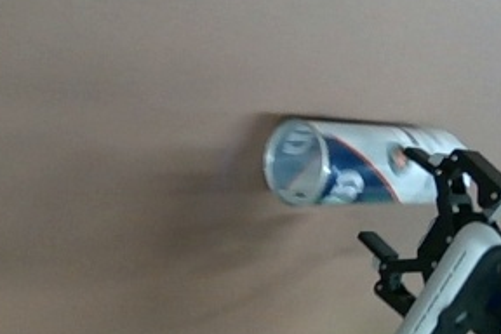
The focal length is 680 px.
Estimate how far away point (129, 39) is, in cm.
49.3
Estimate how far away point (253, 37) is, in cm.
54.9
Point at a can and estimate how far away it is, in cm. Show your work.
Position in the image: (319, 162)
Edges: (363, 124), (363, 202)
Span in the image = 202 - 124 = 78 px
True span ≈ 7.0 cm
Distance from the camera = focal length · true span / span in the image = 680 · 7.0 / 78 = 61.0 cm
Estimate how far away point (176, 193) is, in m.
0.577
